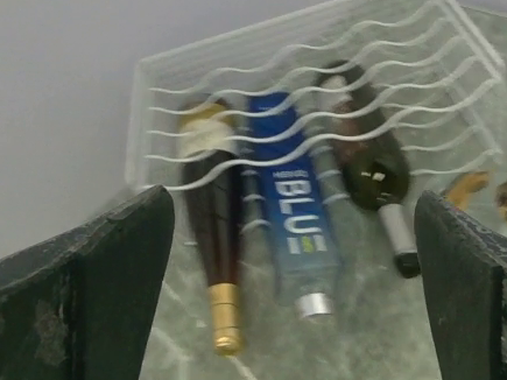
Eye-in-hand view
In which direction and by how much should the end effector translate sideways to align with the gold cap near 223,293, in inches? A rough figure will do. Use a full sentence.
Compared with the fingertips, the gold cap near 223,293 sits off to the side by 3 in left.

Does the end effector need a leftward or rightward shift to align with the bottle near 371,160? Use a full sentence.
To bring the tool in line with the bottle near 371,160, nudge it right.

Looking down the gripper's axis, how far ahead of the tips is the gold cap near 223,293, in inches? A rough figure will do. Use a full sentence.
The forward offset of the gold cap near 223,293 from the gripper's fingertips along the tool axis is 4 in.

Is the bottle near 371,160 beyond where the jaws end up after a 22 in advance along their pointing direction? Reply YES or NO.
NO

